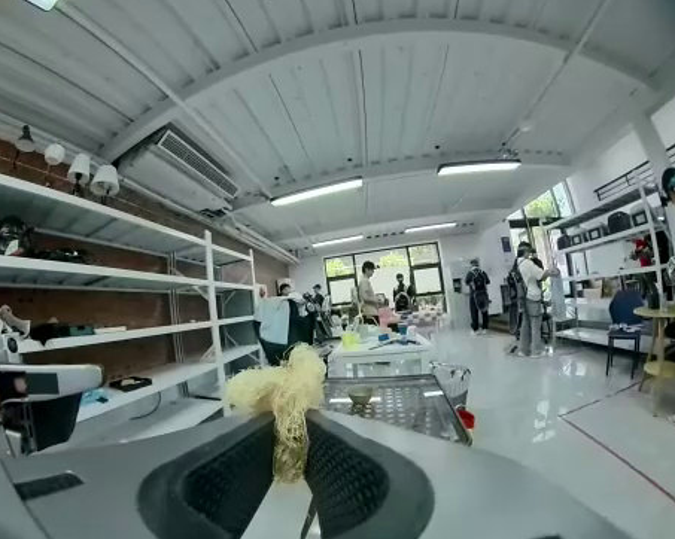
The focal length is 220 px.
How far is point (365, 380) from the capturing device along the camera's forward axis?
3.613 feet

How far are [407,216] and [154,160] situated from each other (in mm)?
4492

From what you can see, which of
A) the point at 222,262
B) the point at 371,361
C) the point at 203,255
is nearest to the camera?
the point at 371,361

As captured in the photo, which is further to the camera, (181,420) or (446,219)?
(446,219)

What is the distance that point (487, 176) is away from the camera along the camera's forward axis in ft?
11.564

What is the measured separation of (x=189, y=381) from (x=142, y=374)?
2.387 feet

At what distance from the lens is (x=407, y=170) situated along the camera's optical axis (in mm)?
3004

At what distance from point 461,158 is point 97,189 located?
403.5 cm

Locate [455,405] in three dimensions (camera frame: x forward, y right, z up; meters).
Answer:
(1.475, 0.936, -0.992)

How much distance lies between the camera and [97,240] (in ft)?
4.246

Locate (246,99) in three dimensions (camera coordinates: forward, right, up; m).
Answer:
(1.664, -0.726, 1.544)

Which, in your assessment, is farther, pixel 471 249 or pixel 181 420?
pixel 471 249

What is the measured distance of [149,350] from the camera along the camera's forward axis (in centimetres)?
168.0

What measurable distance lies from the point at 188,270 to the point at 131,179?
128.7cm

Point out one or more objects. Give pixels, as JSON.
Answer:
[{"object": "yellow scrubber", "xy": [282, 396]}]

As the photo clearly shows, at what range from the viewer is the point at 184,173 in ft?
6.422

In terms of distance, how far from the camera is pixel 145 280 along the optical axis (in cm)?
134.8

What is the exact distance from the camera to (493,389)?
6.748 feet
